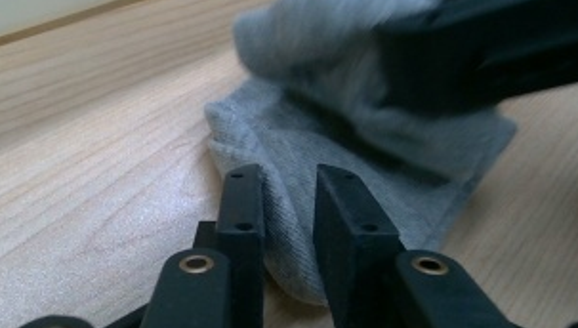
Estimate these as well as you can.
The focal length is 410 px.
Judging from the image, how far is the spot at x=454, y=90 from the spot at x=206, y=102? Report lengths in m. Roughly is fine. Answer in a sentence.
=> A straight line from the spot at x=454, y=90 to the spot at x=206, y=102 would be 0.08m long.
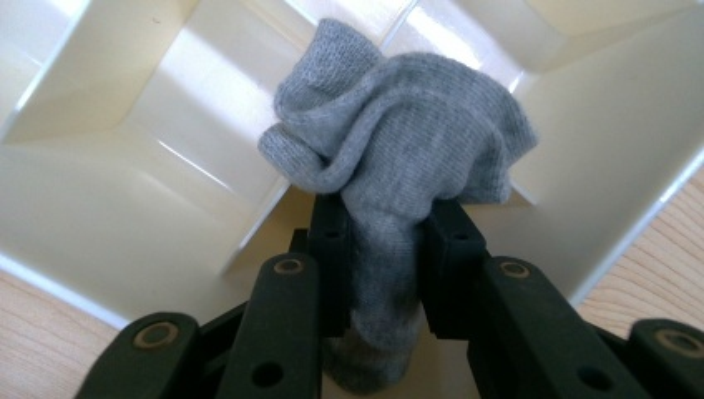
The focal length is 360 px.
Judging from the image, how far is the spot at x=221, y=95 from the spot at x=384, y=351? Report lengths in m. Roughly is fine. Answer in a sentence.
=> A straight line from the spot at x=221, y=95 to the spot at x=384, y=351 would be 0.10m long.
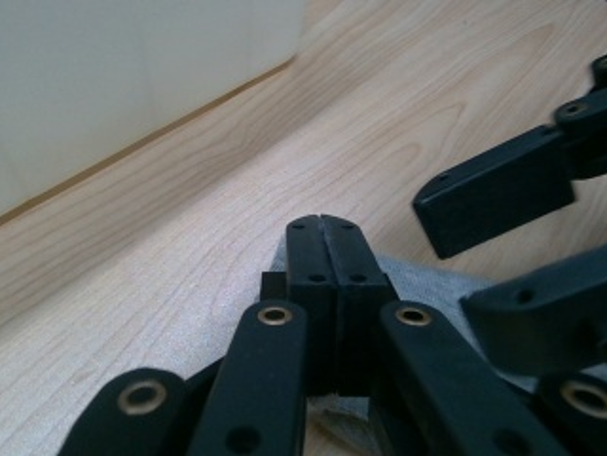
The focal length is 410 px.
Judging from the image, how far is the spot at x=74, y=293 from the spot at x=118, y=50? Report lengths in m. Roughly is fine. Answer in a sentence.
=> A straight line from the spot at x=74, y=293 to the spot at x=118, y=50 would be 0.08m long.
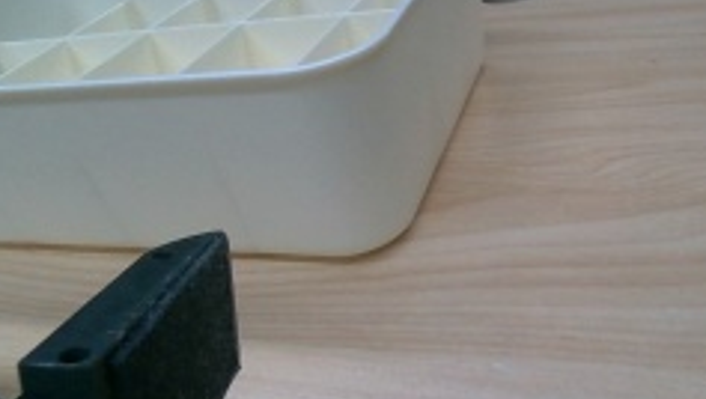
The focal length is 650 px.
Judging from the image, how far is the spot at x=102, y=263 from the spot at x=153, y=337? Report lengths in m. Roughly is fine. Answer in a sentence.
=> A straight line from the spot at x=102, y=263 to the spot at x=153, y=337 would be 0.21m long.
